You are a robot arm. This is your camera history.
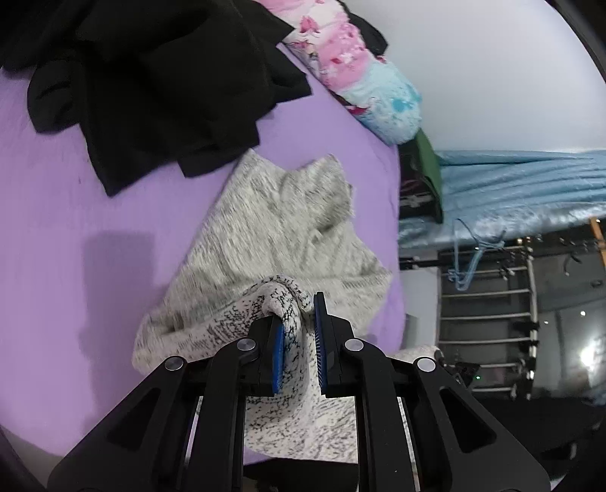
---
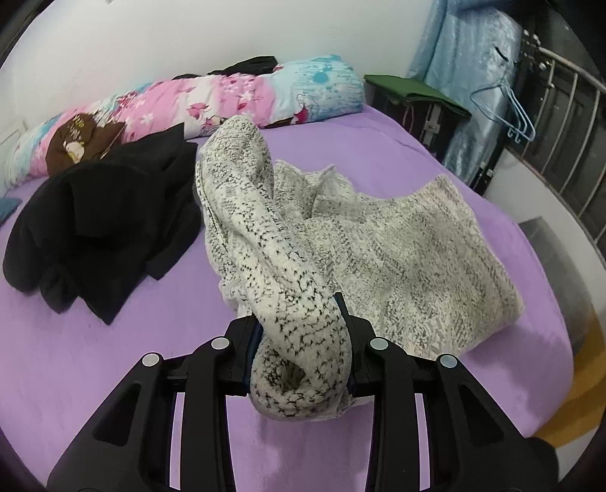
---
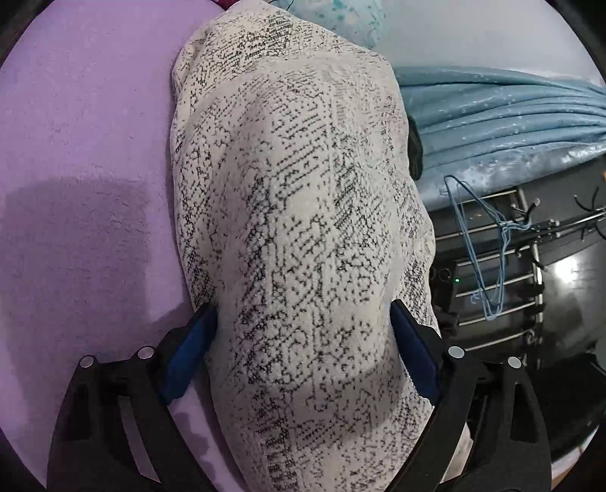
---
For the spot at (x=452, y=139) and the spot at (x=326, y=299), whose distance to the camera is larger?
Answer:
The spot at (x=452, y=139)
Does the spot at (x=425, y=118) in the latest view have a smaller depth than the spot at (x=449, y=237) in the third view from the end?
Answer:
Yep
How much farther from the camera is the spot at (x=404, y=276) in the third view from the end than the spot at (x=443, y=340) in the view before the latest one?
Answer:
104 centimetres
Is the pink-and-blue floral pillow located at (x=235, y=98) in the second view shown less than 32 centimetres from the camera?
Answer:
Nope
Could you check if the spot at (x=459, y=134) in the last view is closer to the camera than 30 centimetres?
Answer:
Nope
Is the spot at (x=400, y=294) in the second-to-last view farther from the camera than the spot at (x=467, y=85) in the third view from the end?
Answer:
Nope
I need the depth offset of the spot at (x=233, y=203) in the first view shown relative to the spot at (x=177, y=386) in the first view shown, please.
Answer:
25 centimetres
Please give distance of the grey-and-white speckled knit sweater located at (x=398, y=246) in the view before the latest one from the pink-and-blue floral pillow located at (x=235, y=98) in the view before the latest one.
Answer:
72 centimetres
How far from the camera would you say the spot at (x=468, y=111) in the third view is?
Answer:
66 centimetres
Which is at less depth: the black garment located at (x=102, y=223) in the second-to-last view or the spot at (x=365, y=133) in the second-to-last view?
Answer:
The black garment located at (x=102, y=223) in the second-to-last view
